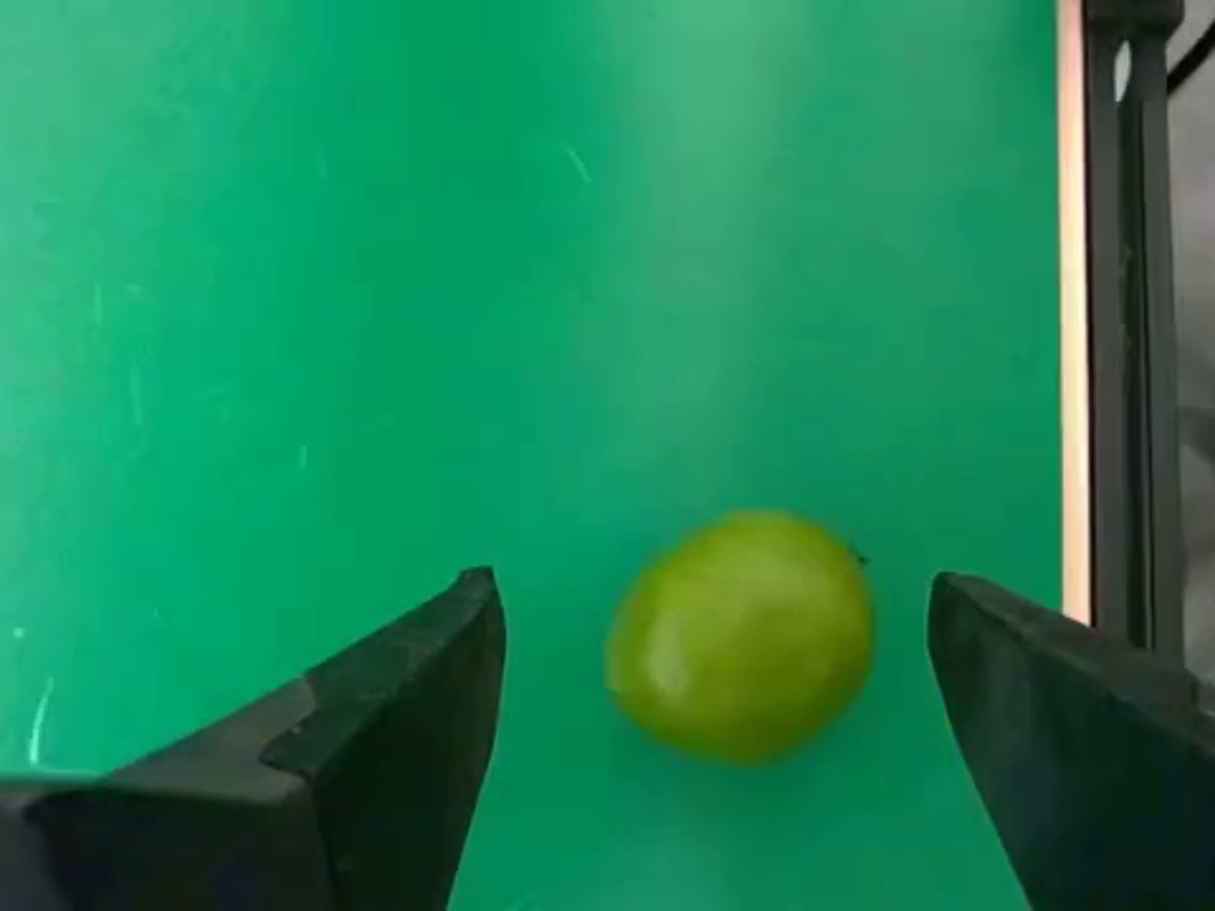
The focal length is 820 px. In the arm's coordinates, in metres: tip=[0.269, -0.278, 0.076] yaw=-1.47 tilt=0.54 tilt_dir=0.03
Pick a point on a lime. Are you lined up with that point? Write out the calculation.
Lime: at (740, 631)
Going straight down, the gripper lands at: (702, 609)
Error right in the image ~ 0.006 m
Error up in the image ~ -0.004 m
Image right, in the arm's axes = (cos(yaw), sin(yaw)) = (cos(-1.47), sin(-1.47)) = (0.101, -0.995)
Image up, in the arm's axes = (-sin(yaw), cos(yaw)) = (0.995, 0.101)
Move = error right * image right + error up * image up = 0.006 * (0.101, -0.995) + (-0.004) * (0.995, 0.101) = (-0.003, -0.006) m
Goal = tip + move = (0.269, -0.278) + (-0.003, -0.006) = (0.266, -0.284) m
Length of the move = sqrt((-0.003)**2 + (-0.006)**2) = 0.007 m
Lined up (within 0.02 m)? 0.007 < 0.02, so yes
